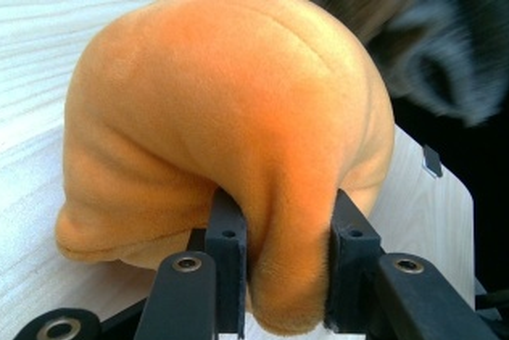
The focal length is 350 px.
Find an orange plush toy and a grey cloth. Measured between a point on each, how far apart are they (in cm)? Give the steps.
Orange plush toy: at (227, 97), depth ≈ 7.6 cm
Grey cloth: at (446, 45), depth ≈ 17.6 cm
Difference in the image plane ≈ 11.9 cm
Depth difference = 17.6 − 7.6 = 10.0 cm
Distance = √(difference in the image plane² + depth difference²) = √(11.9² + 10.0²) = 15.5 cm
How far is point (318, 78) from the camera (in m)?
0.075
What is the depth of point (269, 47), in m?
0.076
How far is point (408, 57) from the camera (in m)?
0.183
